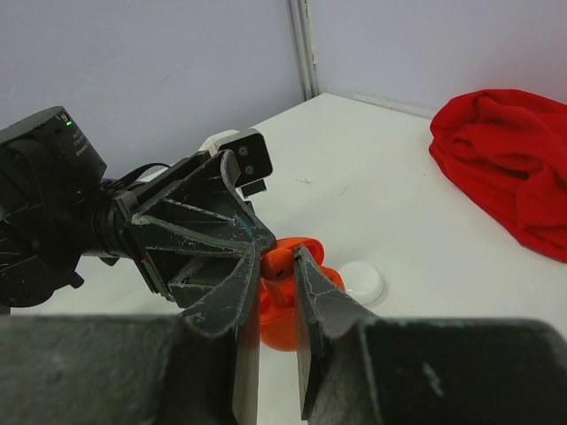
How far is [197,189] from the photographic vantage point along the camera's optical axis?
227 millimetres

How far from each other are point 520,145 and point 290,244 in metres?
0.34

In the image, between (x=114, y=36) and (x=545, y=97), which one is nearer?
(x=545, y=97)

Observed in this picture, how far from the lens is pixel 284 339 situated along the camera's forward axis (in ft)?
0.54

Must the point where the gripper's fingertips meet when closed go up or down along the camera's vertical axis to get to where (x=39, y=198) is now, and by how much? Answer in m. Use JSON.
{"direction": "up", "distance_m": 0.027}

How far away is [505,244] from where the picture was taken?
1.200 feet

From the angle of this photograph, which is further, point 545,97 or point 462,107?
point 462,107

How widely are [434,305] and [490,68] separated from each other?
372 mm

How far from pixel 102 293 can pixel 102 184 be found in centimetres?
22.7

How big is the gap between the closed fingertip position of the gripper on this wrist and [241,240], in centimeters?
2.9

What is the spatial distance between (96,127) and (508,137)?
654mm

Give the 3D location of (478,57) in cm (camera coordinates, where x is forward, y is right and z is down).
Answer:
(49.6, 28.3, -22.7)

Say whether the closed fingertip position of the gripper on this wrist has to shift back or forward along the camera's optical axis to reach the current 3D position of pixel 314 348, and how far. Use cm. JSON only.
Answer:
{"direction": "back", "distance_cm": 9.0}

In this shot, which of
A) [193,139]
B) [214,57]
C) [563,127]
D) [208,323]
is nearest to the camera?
[208,323]

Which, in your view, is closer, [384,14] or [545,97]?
[545,97]

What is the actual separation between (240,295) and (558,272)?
363 mm

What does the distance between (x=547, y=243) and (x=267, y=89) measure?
0.62m

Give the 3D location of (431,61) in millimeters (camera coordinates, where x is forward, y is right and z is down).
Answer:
(561, 241, -249)

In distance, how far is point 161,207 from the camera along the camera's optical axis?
0.20 meters

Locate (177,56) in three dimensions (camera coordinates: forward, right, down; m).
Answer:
(0.654, -0.201, -0.300)

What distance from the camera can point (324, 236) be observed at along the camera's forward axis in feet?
1.42

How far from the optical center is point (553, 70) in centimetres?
43.2

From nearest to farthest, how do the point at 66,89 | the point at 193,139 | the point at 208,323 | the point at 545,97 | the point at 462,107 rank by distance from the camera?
1. the point at 208,323
2. the point at 545,97
3. the point at 462,107
4. the point at 66,89
5. the point at 193,139

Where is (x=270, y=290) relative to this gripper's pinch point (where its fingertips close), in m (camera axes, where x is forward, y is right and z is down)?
(0.003, -0.004, 0.017)

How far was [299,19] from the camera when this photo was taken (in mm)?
736

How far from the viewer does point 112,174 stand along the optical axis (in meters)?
0.68

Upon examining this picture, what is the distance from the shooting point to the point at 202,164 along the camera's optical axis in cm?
25.5
